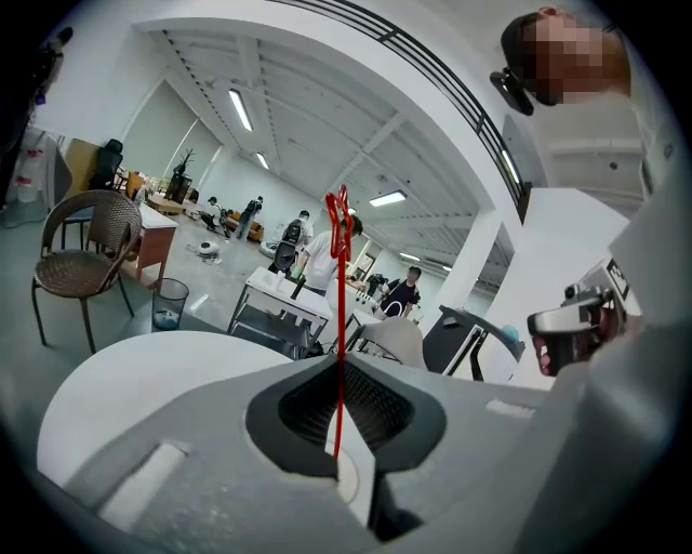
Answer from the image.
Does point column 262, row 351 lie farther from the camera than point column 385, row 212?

No.

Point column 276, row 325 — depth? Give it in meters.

1.38 m.

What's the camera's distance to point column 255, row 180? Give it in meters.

4.36 m.

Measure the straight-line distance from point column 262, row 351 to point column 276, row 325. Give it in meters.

1.14 m.

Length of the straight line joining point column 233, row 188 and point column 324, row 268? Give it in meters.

4.85 m.

